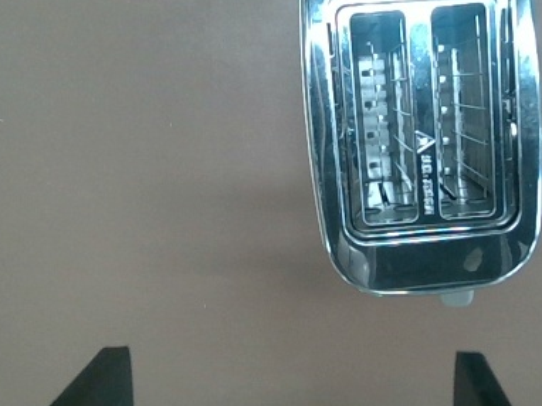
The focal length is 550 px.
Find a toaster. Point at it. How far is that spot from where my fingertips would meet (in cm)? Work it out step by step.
Where the fingertips would meet: pixel (298, 364), depth ≈ 16.4 cm
Toaster: pixel (419, 104), depth ≈ 36.4 cm
Ahead = object depth - fingertip depth = 36.4 - 16.4 = 20.0 cm
Right of the fingertips ≈ 6.7 cm
Down from the fingertips ≈ -9.9 cm
Straight-line distance = √(ahead² + right² + down²) = √(20.0² + 6.7² + (-9.9)²) = 23.3 cm
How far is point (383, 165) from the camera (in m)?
0.490
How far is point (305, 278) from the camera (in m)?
0.568
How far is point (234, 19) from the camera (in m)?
0.532
